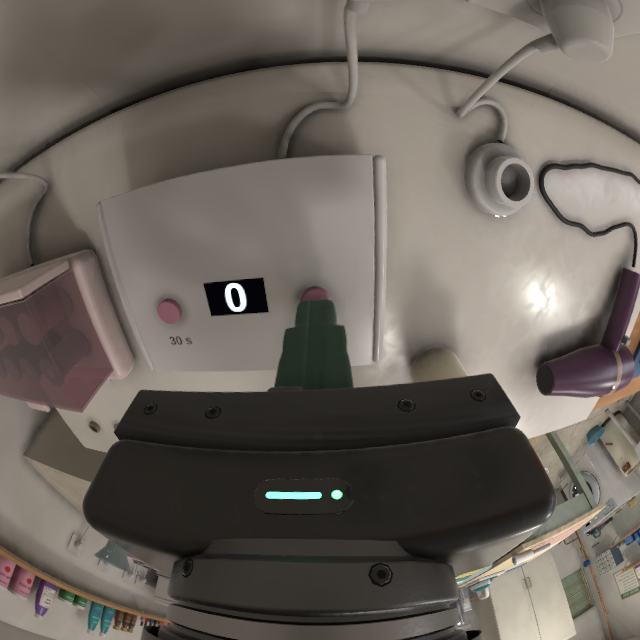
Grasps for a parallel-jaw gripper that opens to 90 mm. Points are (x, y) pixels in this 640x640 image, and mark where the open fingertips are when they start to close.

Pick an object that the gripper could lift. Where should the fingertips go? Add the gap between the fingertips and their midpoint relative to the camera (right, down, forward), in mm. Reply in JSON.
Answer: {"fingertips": [[489, 227], [494, 132]], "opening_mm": 89, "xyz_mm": [154, -124, 205]}

